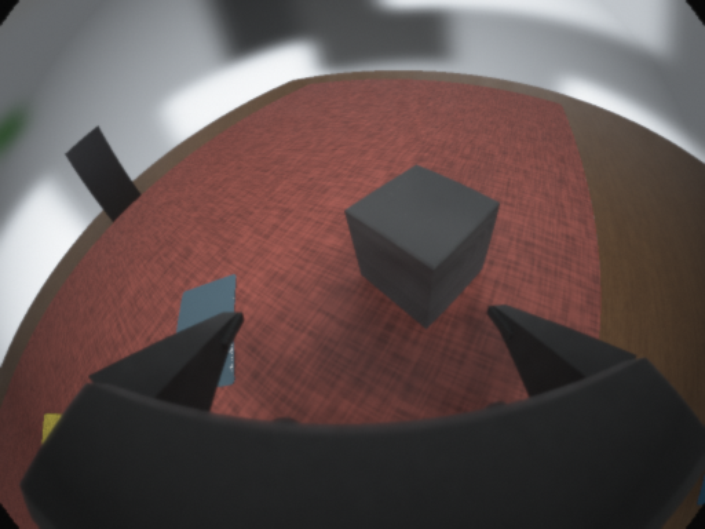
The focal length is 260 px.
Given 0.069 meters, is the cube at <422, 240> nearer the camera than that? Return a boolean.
False
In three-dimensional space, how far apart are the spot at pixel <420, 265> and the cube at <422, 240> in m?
0.011 meters.
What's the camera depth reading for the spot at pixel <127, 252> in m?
0.255 meters.
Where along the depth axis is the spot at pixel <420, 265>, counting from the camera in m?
0.100 meters.
